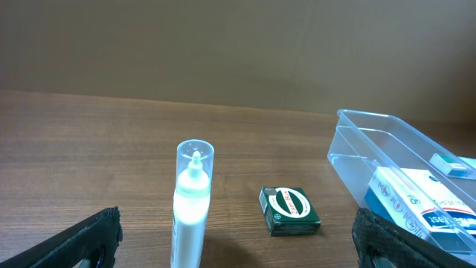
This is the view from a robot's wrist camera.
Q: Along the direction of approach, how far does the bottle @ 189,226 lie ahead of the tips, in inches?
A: 2.4 inches
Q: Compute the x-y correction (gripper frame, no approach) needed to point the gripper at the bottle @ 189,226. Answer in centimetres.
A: Left: 3.6 centimetres / down: 7.0 centimetres
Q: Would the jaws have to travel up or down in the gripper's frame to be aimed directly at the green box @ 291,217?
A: Down
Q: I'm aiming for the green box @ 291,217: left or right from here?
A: Right
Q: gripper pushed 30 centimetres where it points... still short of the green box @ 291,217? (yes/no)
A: No
